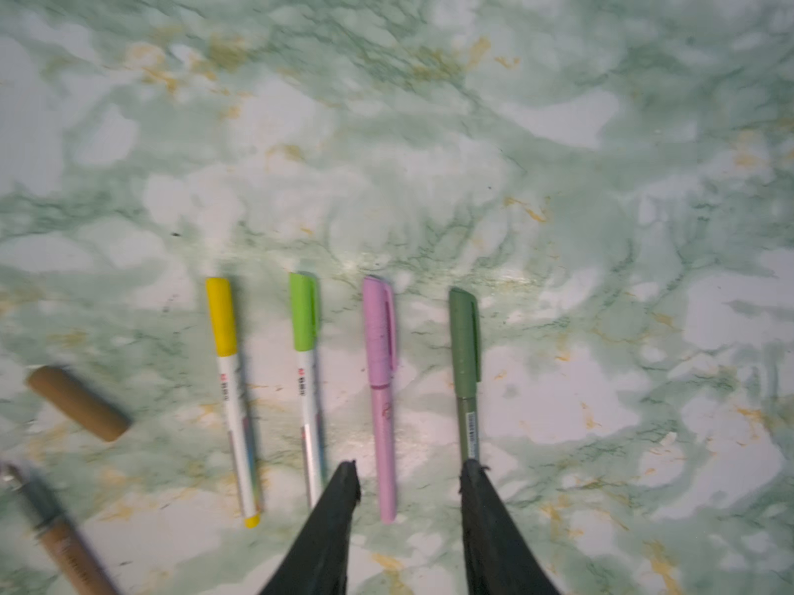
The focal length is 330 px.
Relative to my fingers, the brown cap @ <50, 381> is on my left.
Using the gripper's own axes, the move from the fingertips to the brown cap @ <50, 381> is 7.9 inches to the left, 1.6 inches down and 3.4 inches forward.
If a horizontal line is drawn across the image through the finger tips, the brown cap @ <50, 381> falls above it.
